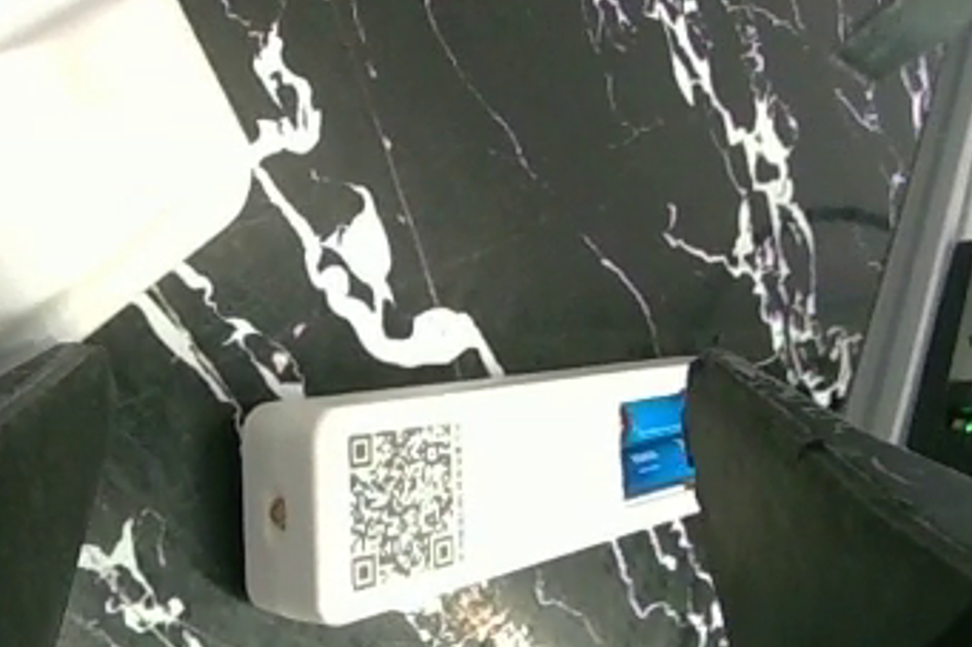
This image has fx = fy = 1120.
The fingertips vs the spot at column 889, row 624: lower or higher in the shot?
Higher.

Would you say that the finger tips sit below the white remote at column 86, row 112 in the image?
Yes.

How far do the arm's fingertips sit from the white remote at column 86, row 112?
Roughly 55 mm.

